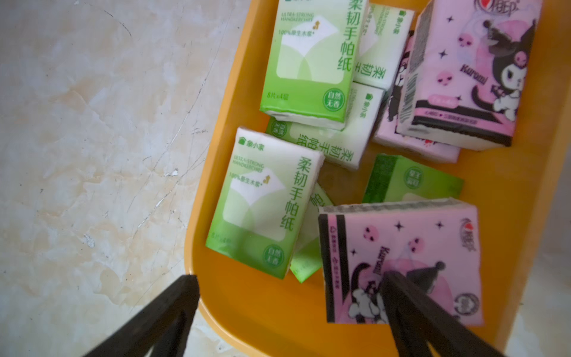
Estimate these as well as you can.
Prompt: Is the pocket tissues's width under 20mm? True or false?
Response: false

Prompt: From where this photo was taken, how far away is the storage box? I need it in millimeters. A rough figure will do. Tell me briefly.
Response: Roughly 131mm.

